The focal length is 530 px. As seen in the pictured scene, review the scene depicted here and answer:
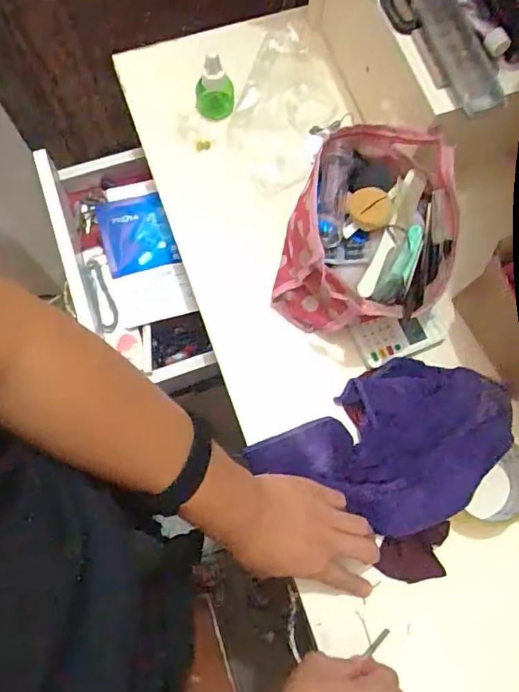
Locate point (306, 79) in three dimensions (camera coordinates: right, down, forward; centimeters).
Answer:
(5.6, -31.9, 62.9)

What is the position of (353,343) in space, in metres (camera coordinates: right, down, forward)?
(0.097, -0.002, 0.544)

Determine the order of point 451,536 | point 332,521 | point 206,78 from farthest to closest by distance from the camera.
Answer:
point 206,78 → point 451,536 → point 332,521

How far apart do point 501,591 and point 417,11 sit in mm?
555

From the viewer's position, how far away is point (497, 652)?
1.563 ft

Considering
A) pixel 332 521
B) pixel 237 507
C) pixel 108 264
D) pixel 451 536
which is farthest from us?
pixel 108 264

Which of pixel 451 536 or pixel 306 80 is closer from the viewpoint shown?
pixel 451 536

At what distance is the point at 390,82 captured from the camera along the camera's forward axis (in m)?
0.549

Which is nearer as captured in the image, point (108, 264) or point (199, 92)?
point (199, 92)

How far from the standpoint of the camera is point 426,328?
1.774ft

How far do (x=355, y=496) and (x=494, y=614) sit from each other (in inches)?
6.43

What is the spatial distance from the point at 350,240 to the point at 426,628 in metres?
0.360

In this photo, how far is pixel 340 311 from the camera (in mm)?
510

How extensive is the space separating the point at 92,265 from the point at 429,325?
16.26 inches

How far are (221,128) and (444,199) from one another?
285 mm

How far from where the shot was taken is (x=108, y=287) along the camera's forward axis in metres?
0.649

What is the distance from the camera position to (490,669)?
47.2 cm

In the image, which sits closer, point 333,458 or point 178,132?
point 333,458

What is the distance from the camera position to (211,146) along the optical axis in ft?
2.018

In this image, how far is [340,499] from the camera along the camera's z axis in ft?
1.550

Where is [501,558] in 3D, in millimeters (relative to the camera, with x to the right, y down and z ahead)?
(228, 200, 495)

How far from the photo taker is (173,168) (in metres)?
0.627

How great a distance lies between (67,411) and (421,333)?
379mm
